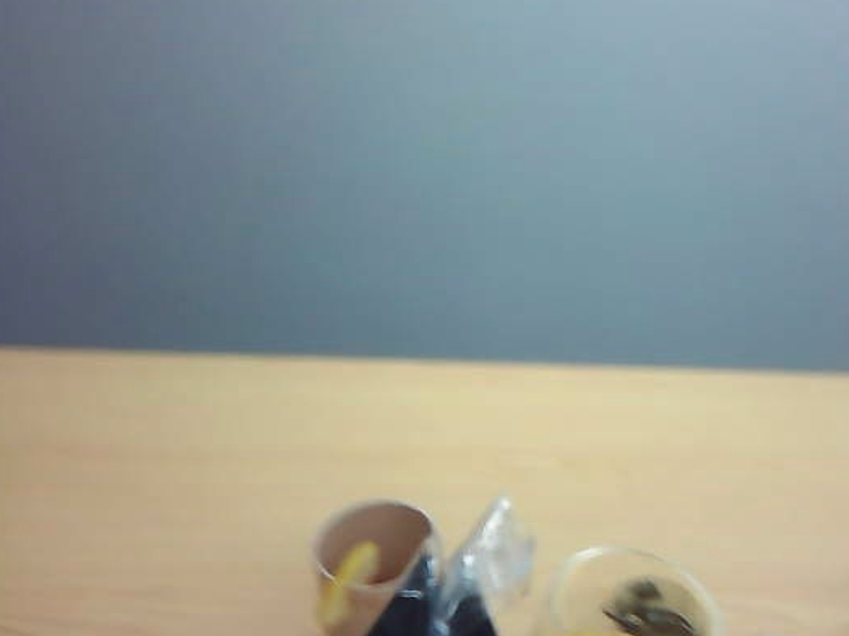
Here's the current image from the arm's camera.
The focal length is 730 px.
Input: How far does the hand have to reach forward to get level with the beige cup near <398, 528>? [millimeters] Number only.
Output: 280
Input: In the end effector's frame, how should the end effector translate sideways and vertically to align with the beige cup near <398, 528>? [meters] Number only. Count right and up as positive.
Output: -0.067, -0.288
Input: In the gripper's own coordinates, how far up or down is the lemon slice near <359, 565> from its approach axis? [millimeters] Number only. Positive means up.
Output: -247
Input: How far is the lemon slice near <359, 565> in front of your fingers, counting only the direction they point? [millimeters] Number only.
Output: 215
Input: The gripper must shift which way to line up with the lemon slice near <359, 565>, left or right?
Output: left
